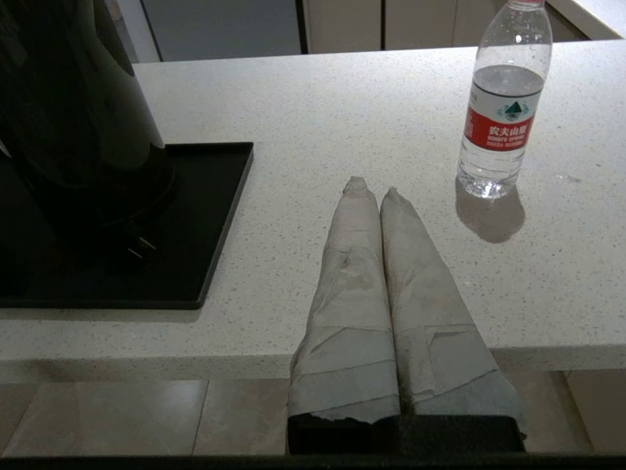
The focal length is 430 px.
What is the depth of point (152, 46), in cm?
161.0
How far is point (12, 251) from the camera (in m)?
0.418
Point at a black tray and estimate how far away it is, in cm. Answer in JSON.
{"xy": [28, 271], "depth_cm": 39.7}
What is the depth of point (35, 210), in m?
0.459
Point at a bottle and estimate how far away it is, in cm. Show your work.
Position in the image: (514, 47)
Edge pixels: (472, 84), (537, 103)
Span in the image = √((537 − 472)² + (103 − 84)²) = 68 px
Real span ≈ 5.8 cm
Distance = focal length × real span ÷ span in the image = 430 × 5.8 ÷ 68 = 36.7 cm
